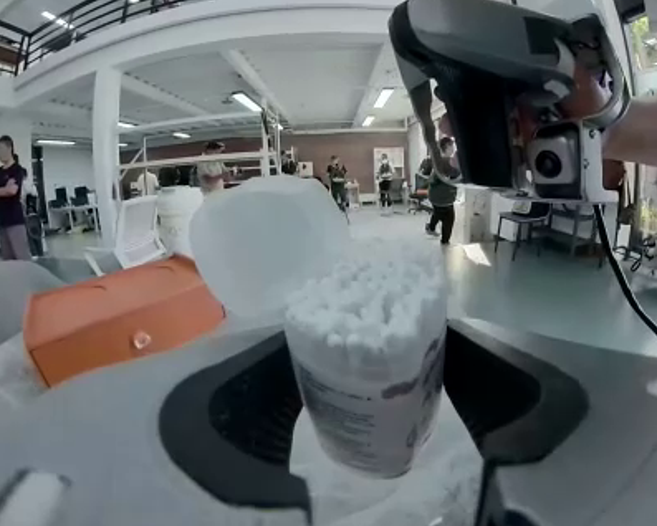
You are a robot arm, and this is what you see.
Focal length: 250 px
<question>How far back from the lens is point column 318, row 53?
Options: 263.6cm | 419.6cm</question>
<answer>263.6cm</answer>
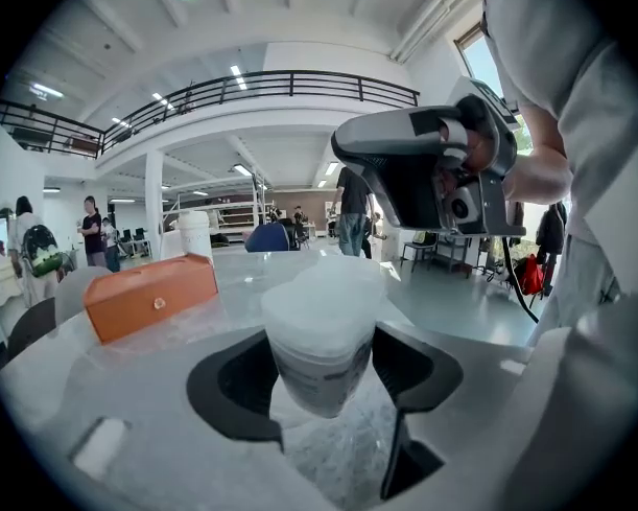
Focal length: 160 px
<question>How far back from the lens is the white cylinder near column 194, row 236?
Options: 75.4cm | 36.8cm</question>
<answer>36.8cm</answer>
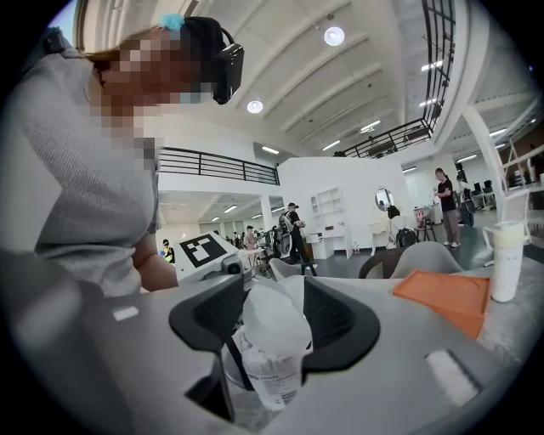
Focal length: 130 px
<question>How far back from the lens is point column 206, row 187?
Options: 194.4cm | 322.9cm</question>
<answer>322.9cm</answer>
